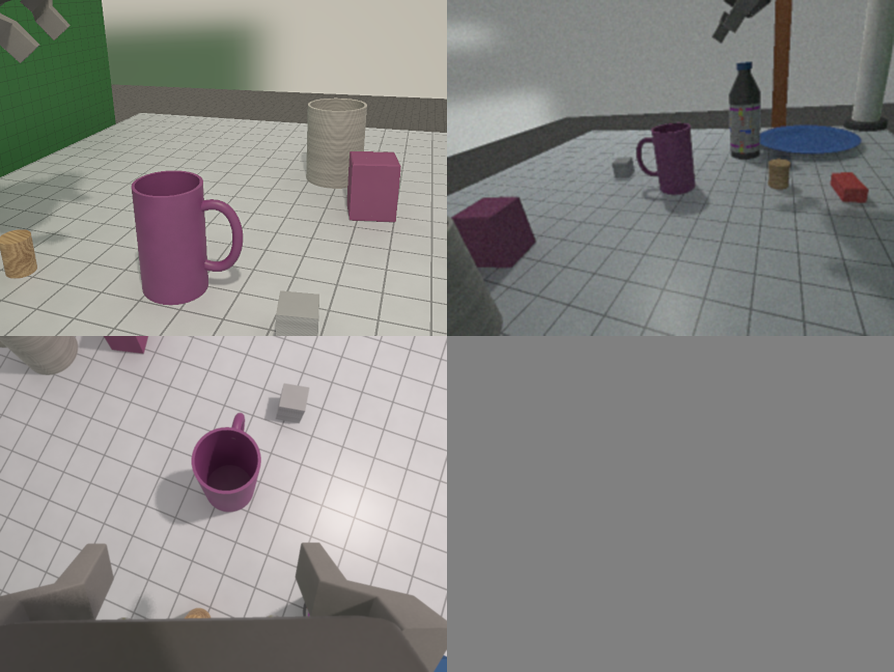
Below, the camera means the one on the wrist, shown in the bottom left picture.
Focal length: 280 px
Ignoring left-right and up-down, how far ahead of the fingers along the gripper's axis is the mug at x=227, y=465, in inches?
10.2 inches
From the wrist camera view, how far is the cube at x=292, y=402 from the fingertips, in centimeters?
29.4 centimeters
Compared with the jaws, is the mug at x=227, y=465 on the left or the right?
Right
